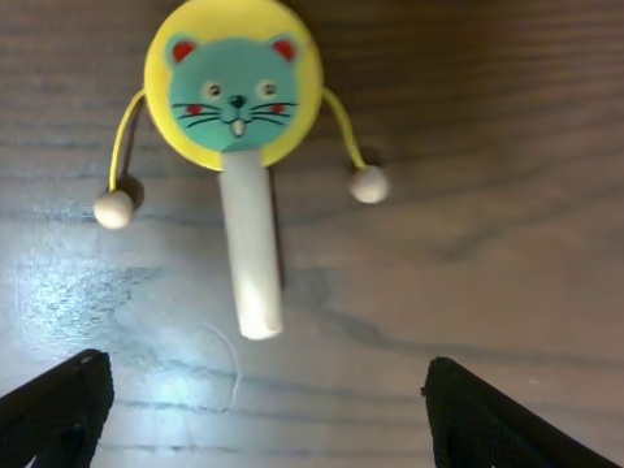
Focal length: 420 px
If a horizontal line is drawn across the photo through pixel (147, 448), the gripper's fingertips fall above it.
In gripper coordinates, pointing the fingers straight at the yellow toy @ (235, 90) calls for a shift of 0.9 cm left and 5.8 cm up.
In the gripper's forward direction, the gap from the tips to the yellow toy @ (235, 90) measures 5.5 cm.
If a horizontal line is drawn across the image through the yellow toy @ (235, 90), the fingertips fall below it.
